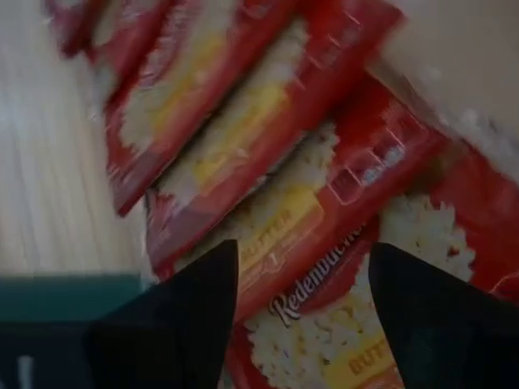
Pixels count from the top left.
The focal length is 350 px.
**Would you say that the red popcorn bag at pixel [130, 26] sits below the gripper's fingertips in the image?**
no

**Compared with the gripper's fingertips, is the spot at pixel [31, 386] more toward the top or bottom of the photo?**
bottom

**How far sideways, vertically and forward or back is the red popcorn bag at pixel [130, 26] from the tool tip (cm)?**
10.8 to the left; 8.3 up; 15.6 forward

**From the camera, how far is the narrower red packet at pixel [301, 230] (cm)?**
15.1

